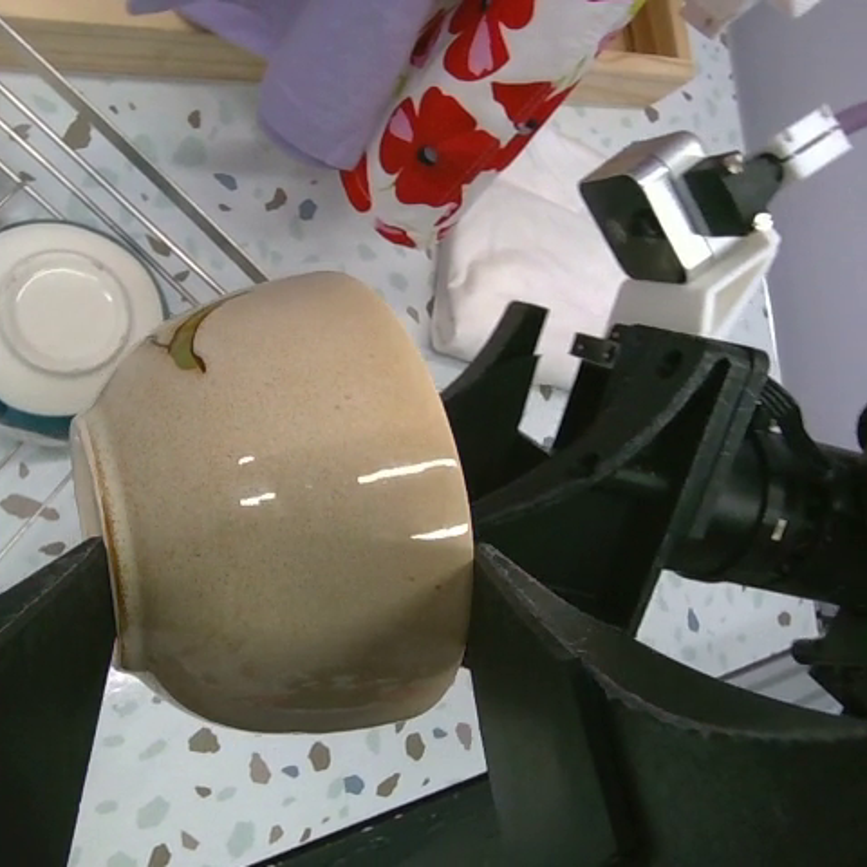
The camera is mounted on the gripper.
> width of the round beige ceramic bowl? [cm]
6.9
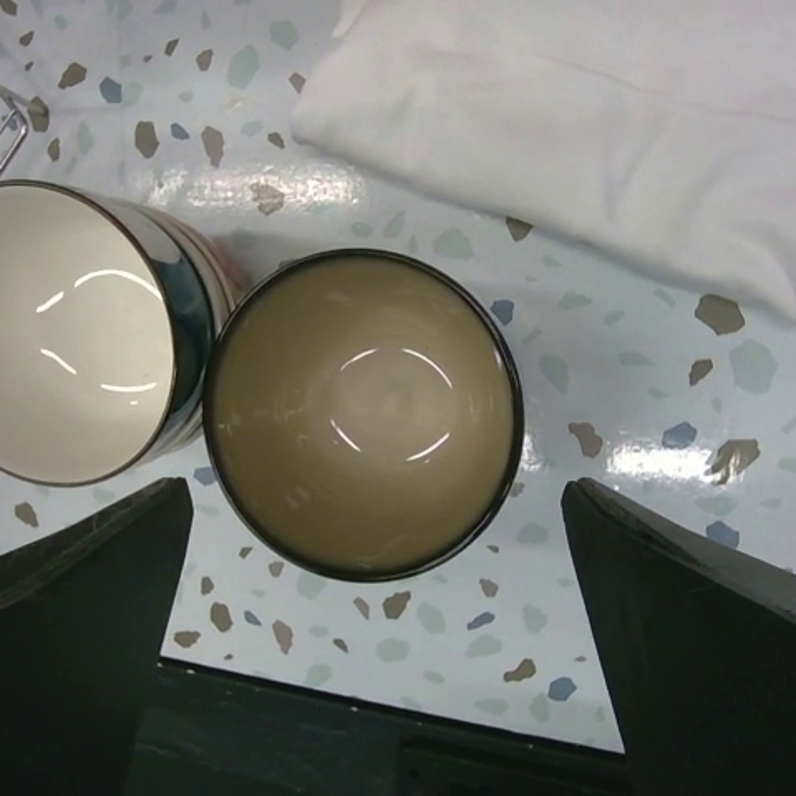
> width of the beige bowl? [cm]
12.2
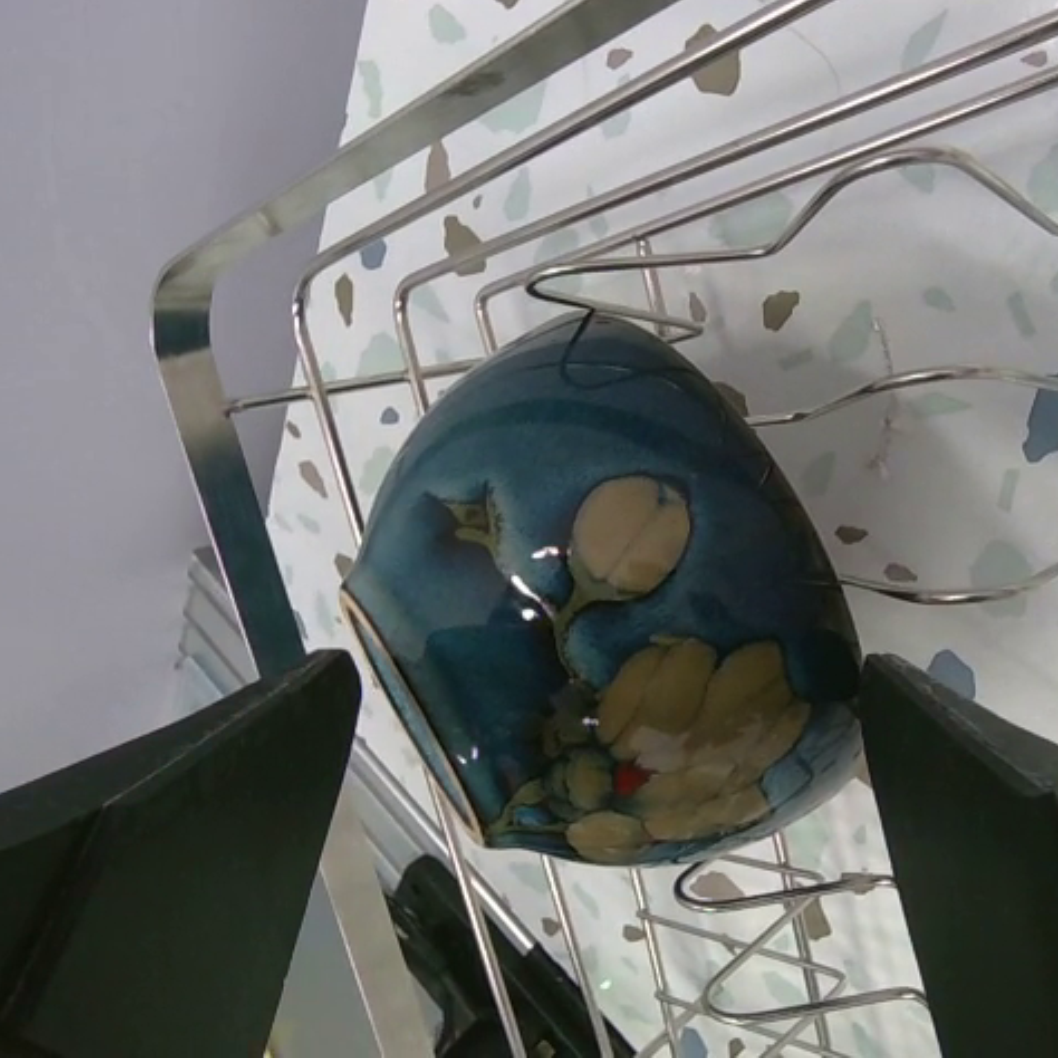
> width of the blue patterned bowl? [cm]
8.1
